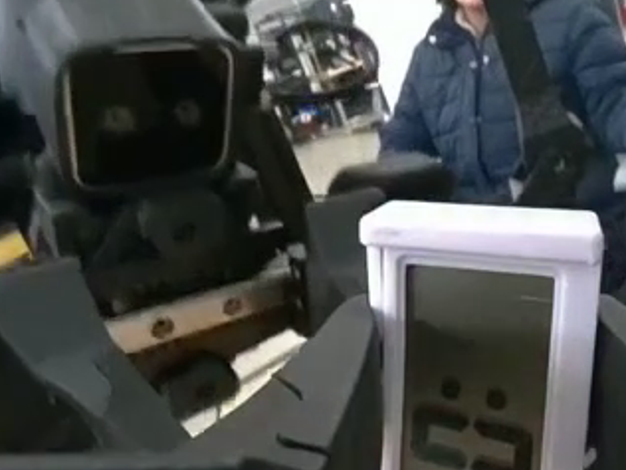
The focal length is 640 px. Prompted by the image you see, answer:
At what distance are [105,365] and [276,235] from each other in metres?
0.076

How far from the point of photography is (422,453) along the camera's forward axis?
0.096m

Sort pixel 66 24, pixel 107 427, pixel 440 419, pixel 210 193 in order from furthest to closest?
pixel 210 193
pixel 66 24
pixel 107 427
pixel 440 419

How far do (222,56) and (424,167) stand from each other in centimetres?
7.6

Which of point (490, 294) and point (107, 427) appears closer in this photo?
point (490, 294)

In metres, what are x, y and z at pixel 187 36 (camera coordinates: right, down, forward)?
(-0.033, -0.054, 0.180)

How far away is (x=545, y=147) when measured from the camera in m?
0.552

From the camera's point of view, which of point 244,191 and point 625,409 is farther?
point 244,191

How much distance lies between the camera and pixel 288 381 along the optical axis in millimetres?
76

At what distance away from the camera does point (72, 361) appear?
14.8cm

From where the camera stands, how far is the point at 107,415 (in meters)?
0.133

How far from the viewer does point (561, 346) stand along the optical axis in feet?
0.277

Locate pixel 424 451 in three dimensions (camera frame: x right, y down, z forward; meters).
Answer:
(0.017, 0.032, 0.096)

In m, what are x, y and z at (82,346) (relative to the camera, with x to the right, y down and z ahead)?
(-0.049, 0.024, 0.152)

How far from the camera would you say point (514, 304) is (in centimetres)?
8.6

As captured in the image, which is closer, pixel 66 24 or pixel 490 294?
pixel 490 294

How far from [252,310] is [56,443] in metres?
0.065

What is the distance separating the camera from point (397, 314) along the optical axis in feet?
0.309

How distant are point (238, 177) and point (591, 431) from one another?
14.4 cm

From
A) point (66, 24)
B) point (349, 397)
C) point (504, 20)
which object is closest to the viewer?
point (349, 397)

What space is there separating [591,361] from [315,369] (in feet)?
0.128

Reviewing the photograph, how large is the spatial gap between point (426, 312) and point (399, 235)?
0.040ft

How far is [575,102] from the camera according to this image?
1.014 m
